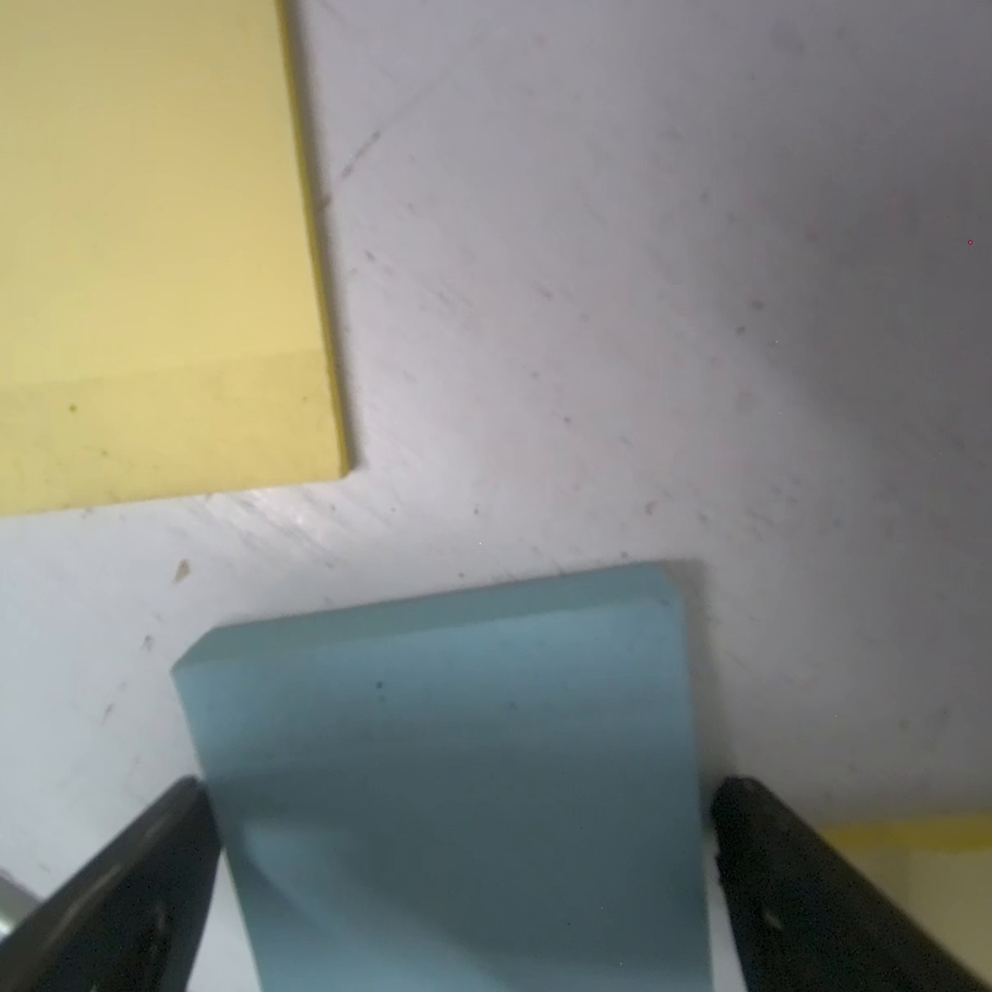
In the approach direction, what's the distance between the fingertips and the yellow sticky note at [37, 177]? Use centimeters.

approx. 2.7 cm

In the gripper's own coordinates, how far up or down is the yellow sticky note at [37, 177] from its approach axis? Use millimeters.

up: 90 mm

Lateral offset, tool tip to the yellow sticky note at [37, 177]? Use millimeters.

left: 60 mm

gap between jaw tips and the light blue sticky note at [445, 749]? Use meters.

approx. 0.018 m

